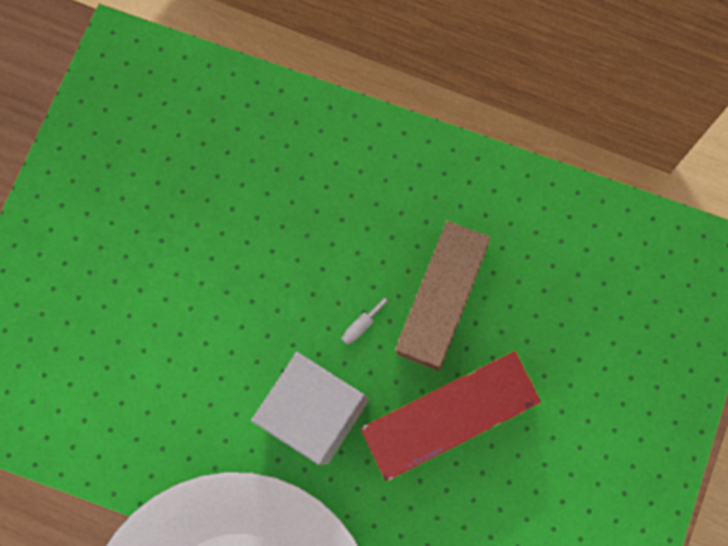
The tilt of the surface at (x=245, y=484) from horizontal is 24 deg.
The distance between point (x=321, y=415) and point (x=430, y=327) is 10 cm.
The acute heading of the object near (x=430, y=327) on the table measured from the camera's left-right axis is 68 deg.
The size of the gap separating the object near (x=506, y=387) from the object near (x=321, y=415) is 1 cm.
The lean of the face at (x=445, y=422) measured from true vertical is 90 deg.
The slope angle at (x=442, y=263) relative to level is 0 deg.
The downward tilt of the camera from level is 78 deg.
